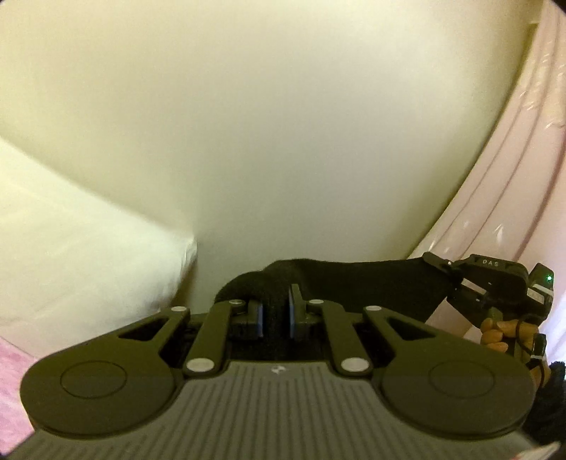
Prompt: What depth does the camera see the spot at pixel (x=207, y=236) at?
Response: 563mm

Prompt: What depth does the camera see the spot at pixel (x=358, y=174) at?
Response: 576mm

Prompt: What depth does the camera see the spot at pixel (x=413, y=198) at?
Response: 636mm

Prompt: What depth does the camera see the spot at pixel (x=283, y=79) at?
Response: 438mm

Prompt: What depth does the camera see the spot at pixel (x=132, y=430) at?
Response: 34mm

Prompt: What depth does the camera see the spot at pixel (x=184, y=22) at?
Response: 346mm

